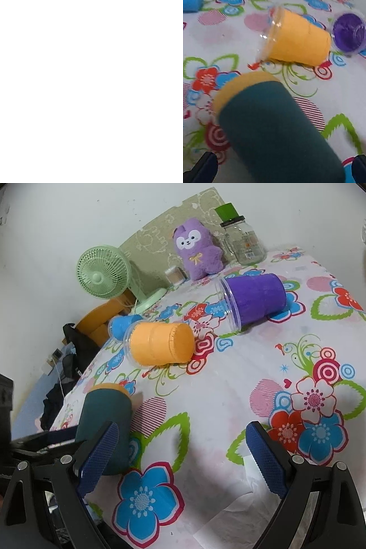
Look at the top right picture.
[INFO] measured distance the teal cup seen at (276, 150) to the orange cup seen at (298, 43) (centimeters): 12.3
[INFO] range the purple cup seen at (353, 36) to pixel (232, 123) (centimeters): 26.2
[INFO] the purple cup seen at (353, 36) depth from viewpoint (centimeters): 27.1
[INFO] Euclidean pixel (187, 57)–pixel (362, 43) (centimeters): 25.6
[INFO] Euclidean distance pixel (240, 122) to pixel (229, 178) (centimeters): 5.5
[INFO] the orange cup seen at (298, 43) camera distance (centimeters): 18.3
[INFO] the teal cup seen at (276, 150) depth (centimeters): 11.0
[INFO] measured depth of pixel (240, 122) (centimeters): 12.1
